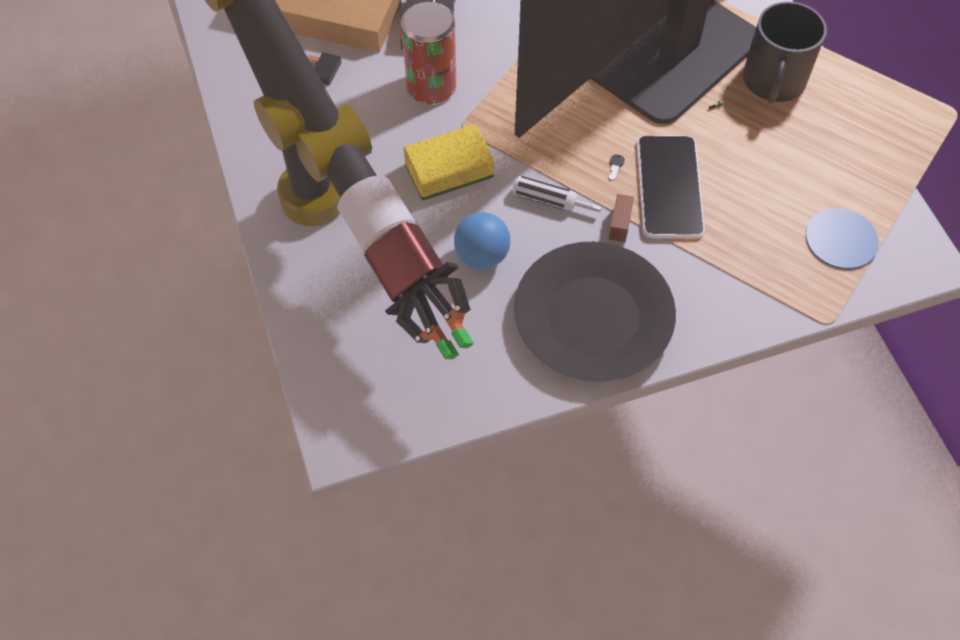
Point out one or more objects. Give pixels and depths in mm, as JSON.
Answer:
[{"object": "screwdriver", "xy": [549, 194], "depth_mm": 1341}, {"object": "plate", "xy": [595, 311], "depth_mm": 1282}]

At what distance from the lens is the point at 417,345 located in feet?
4.147

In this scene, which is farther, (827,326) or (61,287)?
(61,287)

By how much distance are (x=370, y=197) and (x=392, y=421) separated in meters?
0.246

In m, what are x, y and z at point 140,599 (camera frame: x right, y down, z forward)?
(-0.586, 0.482, 1.912)

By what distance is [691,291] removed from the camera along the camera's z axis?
1.300 meters

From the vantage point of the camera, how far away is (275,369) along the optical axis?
6.994 feet

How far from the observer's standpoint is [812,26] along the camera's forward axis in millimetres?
1408

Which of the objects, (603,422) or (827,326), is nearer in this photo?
(827,326)

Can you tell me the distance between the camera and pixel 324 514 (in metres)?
1.988

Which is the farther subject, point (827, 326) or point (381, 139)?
point (381, 139)

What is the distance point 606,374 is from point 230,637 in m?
0.986

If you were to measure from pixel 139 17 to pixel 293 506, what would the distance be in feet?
4.208

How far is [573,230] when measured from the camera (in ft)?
4.404

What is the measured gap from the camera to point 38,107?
2.452m

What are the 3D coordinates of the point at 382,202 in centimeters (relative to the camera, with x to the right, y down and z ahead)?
(-10.3, -12.5, 117.6)

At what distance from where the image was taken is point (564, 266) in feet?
4.276

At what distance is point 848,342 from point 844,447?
0.226 meters
